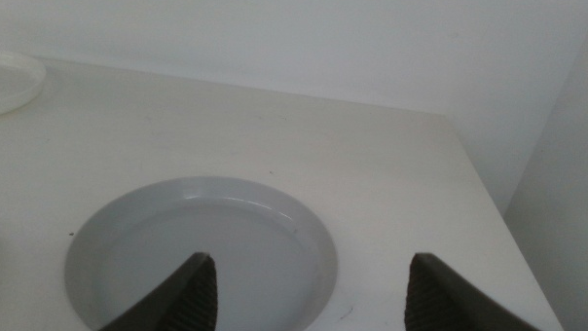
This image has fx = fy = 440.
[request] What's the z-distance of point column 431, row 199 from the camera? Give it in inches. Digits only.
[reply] 17.7
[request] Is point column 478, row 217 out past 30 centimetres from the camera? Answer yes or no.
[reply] Yes
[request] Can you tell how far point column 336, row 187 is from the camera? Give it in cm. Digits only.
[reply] 44.2
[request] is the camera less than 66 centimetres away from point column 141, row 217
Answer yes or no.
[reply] Yes
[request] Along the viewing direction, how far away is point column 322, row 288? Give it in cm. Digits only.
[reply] 31.4
